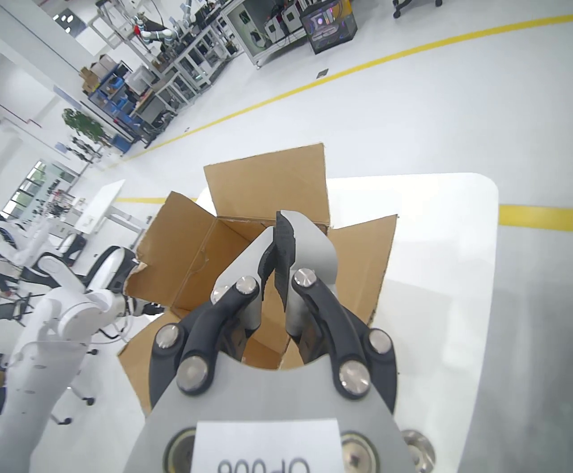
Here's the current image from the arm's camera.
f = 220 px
Q1. closer one? the point at [228, 293] / the point at [55, 324]
Answer in a sentence.
A1. The point at [228, 293] is the nearer one.

Q2. Relative to the camera, is the point at [335, 108] farther off than the box near [269, 188]?
A2. Yep.

Q3. Check whether the distance from the camera to the point at [284, 62] exceeds 200 cm.
A3. Yep.

Q4. Give the depth of the point at [479, 381] relative to the camera. Answer in a sentence.
A4. It's roughly 26.3 cm from the lens.

Q5. closer one? the point at [473, 402] / the point at [116, 131]
Answer in a sentence.
A5. That would be the point at [473, 402].

